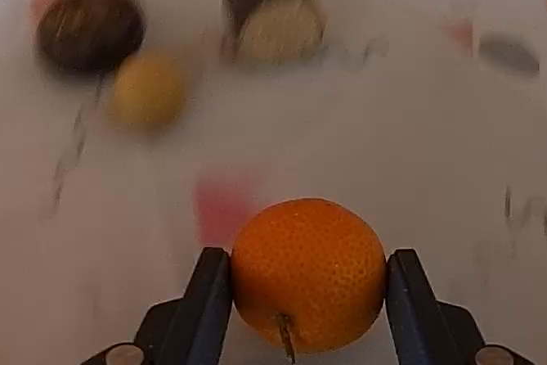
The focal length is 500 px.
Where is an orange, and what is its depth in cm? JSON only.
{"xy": [308, 277], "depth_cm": 10.1}
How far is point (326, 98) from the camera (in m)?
0.190
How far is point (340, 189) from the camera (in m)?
0.166
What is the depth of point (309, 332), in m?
0.103
